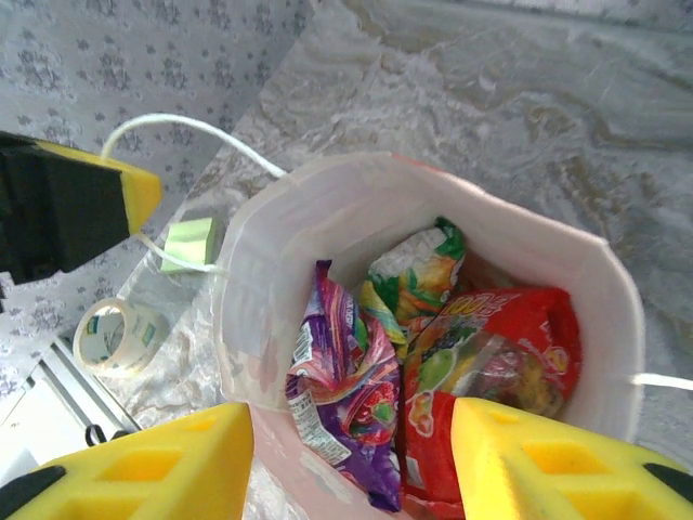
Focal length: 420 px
[request] How far does the hand have to reach forward to get level with the bag near (x=344, y=208)?
Options: 12.3 centimeters | 33.7 centimeters | 20.3 centimeters
[reply] 20.3 centimeters
[request] How distant is the purple packet from the gripper fingertips?
Options: 19.7 centimeters | 32.1 centimeters
[reply] 19.7 centimeters
